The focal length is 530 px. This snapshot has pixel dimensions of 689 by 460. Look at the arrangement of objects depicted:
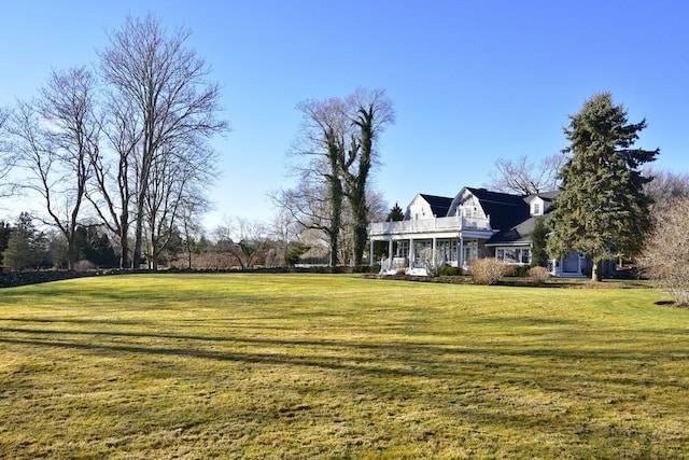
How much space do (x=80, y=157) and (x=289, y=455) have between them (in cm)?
3835

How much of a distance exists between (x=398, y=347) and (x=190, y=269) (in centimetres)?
3111

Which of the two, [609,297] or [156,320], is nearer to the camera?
[156,320]

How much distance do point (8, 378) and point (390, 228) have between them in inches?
1483

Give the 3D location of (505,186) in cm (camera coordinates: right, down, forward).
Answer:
(1851, -495, 6094)

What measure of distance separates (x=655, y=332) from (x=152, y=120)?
114 feet

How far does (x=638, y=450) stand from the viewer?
12.6 ft

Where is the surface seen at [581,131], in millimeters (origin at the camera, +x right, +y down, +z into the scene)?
(12406, -5120, 27688)

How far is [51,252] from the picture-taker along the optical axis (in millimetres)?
59844

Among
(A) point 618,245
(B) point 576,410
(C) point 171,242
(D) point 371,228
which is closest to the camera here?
(B) point 576,410

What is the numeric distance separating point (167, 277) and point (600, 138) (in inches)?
913

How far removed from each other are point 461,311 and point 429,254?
20423 millimetres

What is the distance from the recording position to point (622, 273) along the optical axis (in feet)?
114

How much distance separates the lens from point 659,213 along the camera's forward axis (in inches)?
803

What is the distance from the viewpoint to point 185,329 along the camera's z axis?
9.13 meters

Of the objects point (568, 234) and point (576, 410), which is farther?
point (568, 234)

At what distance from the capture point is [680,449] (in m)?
3.89

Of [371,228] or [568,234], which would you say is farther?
[371,228]

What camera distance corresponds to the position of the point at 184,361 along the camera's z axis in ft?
21.6

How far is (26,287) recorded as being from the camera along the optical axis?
20875 millimetres

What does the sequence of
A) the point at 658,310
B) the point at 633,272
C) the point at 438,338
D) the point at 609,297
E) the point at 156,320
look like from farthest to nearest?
the point at 633,272 → the point at 609,297 → the point at 658,310 → the point at 156,320 → the point at 438,338

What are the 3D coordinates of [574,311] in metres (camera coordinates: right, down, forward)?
(5.22, 1.86, 12.02)

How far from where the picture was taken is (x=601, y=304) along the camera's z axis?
13.6m
